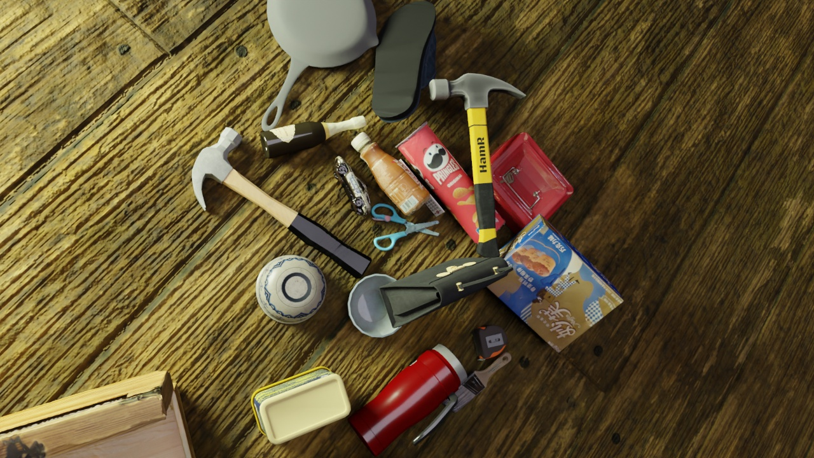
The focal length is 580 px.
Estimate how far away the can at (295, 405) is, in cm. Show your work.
Edges: (256, 420), (345, 387)
Actual span parallel to the image plane: about 14.7 cm
Span in the image = sqrt((345 - 256)^2 + (420 - 387)^2) = 95 px
Depth = focal length * actual span / span in the image = 580 * 14.7 / 95 = 89.7 cm
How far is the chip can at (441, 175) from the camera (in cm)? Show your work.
Edges: (400, 142), (478, 241)
Actual span parallel to the image plane: about 22.9 cm
Span in the image = sqrt((478 - 400)^2 + (241 - 142)^2) = 126 px
Depth = focal length * actual span / span in the image = 580 * 22.9 / 126 = 105.4 cm
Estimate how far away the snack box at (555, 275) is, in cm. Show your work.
Edges: (506, 244), (591, 326)
Actual span parallel to the image plane: about 21.6 cm
Span in the image = sqrt((591 - 506)^2 + (326 - 244)^2) = 118 px
Depth = focal length * actual span / span in the image = 580 * 21.6 / 118 = 106.2 cm
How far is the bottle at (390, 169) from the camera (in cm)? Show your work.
Edges: (354, 137), (420, 208)
Actual span parallel to the image plane: about 17.1 cm
Span in the image = sqrt((420 - 354)^2 + (208 - 137)^2) = 97 px
Depth = focal length * actual span / span in the image = 580 * 17.1 / 97 = 102.2 cm
